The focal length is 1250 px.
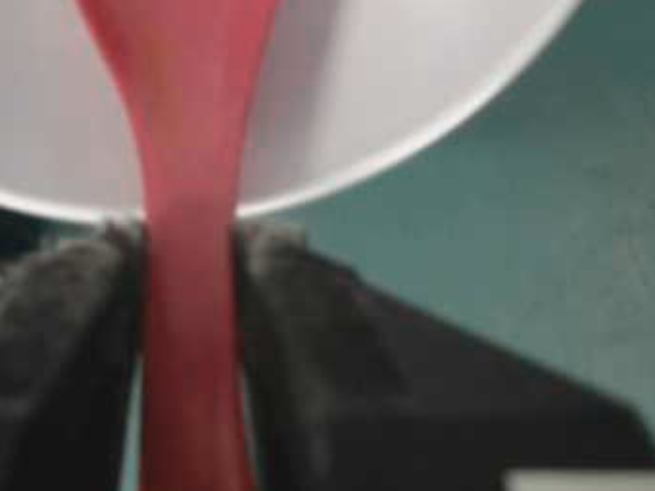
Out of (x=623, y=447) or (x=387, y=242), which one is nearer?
(x=623, y=447)

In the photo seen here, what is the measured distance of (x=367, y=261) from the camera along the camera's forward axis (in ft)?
0.879

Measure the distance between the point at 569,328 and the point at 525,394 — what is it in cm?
18.0

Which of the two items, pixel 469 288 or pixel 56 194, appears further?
pixel 469 288

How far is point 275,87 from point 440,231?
0.222 feet

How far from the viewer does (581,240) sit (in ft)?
0.854

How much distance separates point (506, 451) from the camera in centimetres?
8.4

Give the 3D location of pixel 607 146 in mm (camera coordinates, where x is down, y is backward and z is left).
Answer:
(-20, -251, -55)

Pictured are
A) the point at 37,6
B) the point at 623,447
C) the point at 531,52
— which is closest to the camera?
the point at 623,447

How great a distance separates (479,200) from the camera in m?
0.259

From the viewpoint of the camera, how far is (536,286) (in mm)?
266

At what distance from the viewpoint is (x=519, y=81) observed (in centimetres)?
24.8

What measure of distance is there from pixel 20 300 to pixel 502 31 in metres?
0.098

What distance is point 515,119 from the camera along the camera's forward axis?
9.88 inches

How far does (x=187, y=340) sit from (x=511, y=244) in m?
0.118

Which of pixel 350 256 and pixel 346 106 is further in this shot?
pixel 350 256

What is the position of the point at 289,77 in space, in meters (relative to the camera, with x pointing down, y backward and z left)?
(-0.028, -0.209, 0.006)

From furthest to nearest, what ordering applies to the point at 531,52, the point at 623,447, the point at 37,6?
the point at 37,6 → the point at 531,52 → the point at 623,447

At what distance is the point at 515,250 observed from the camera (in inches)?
10.35

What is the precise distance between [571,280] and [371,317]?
159 millimetres

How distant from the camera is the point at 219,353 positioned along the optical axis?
0.159 m

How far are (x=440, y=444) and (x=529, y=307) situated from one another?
0.612 ft

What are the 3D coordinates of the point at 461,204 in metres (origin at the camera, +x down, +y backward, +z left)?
(-0.009, -0.260, -0.027)
